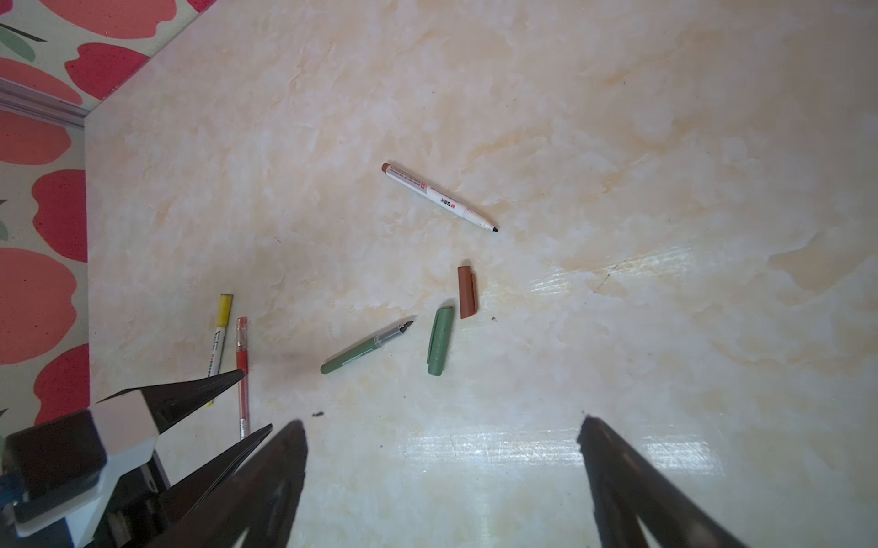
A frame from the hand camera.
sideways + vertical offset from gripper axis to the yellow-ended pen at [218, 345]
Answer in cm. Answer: Aligning the claw with the yellow-ended pen at [218, 345] in the tool frame takes 29 cm to the left and 18 cm down.
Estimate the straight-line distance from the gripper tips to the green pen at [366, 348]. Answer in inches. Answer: The fingertips are 9 in from the green pen at [366, 348].
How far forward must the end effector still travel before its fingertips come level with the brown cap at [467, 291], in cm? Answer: 16 cm forward.
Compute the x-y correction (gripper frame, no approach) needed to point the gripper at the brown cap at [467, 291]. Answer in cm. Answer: The alignment correction needed for the brown cap at [467, 291] in the gripper's frame is 2 cm to the right and 5 cm down.
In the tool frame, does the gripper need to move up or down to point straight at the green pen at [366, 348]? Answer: In the gripper's own frame, pointing straight at the green pen at [366, 348] requires the gripper to move down.
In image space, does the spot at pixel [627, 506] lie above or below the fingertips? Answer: In the frame, the spot at pixel [627, 506] is below the fingertips.
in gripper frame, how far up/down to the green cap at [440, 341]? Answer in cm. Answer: The TCP, moving up or down in gripper coordinates to center on the green cap at [440, 341], needs to go 9 cm down.
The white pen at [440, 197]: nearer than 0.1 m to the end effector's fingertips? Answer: no
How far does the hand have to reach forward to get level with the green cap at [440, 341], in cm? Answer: Around 15 cm forward.
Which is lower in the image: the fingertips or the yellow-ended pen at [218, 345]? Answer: The fingertips are lower in the image.
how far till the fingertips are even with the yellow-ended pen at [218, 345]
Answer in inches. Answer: Still 10 in.
